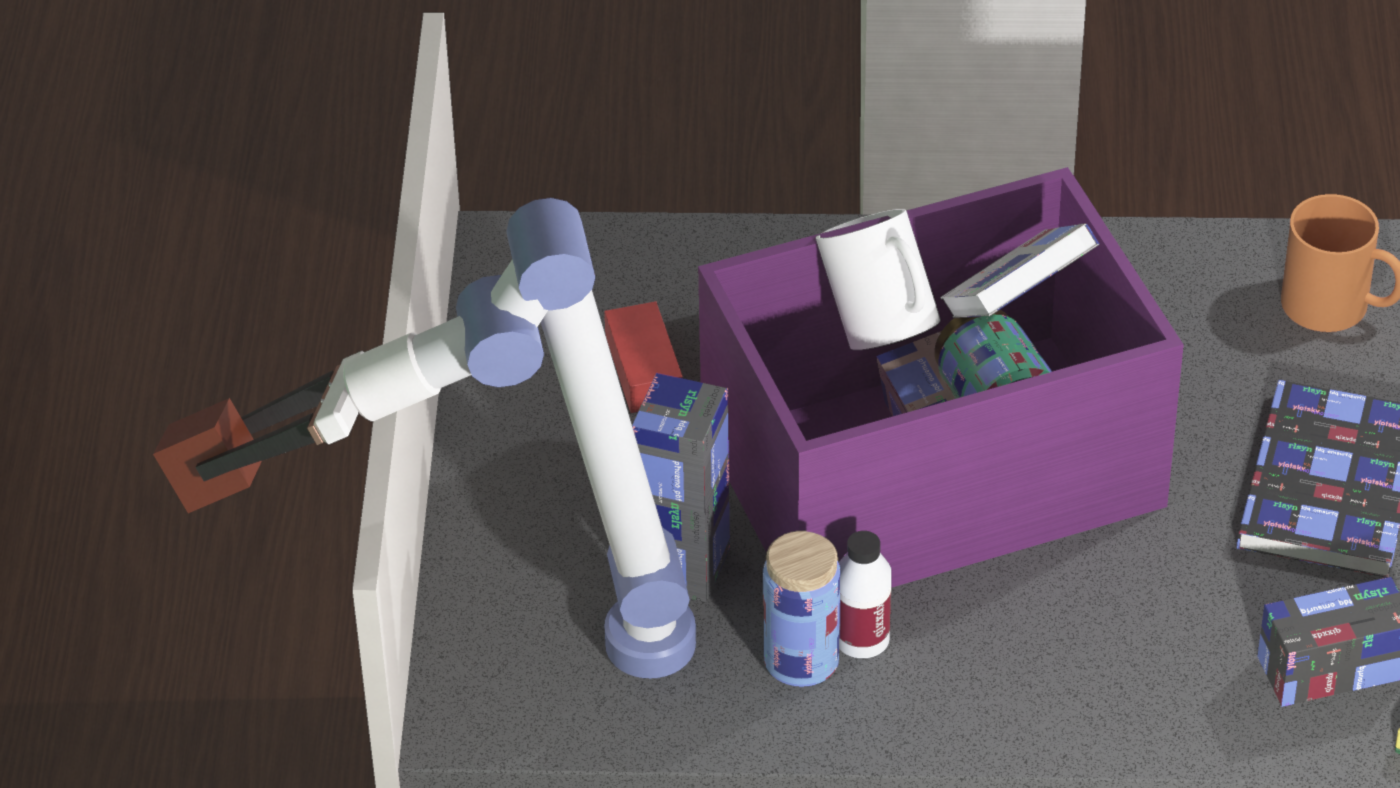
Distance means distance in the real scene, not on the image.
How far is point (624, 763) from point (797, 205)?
1788 millimetres

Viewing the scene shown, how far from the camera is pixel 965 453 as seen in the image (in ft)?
11.99

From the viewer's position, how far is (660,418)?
11.832 feet

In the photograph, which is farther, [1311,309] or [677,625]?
[1311,309]

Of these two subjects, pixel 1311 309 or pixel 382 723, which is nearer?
pixel 382 723

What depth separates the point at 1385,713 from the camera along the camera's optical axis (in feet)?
11.92

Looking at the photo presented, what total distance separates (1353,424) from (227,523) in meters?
1.60

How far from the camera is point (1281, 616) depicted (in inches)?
142.48

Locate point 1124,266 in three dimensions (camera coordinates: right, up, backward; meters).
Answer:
(0.398, 0.120, -3.734)

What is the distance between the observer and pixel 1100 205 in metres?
5.28

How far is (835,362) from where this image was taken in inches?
153.01

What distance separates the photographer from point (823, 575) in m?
3.57

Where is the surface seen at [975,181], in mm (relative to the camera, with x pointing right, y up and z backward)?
(330, 254, -4761)

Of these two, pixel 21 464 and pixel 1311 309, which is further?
pixel 21 464

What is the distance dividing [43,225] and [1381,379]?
2061 mm

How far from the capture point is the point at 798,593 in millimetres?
3573

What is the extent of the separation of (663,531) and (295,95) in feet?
6.44
